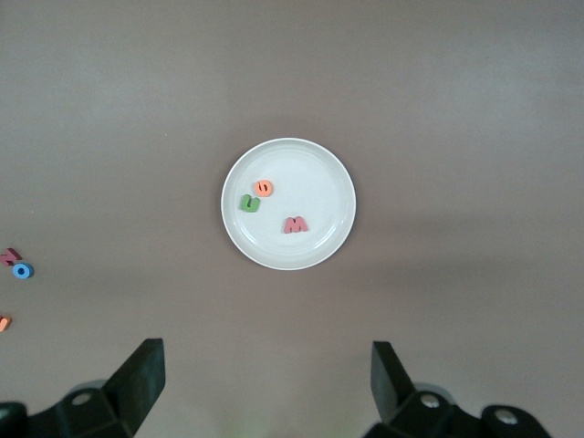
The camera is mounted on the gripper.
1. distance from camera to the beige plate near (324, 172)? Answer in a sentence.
The depth of the beige plate near (324, 172) is 52.7 centimeters.
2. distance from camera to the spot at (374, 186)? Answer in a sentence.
The depth of the spot at (374, 186) is 54.1 centimeters.
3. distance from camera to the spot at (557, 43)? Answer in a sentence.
The depth of the spot at (557, 43) is 50.4 centimeters.
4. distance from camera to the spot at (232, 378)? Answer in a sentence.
The depth of the spot at (232, 378) is 60.9 centimeters.
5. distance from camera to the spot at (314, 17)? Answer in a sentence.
The depth of the spot at (314, 17) is 48.8 centimeters.
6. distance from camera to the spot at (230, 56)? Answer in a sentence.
The depth of the spot at (230, 56) is 49.6 centimeters.
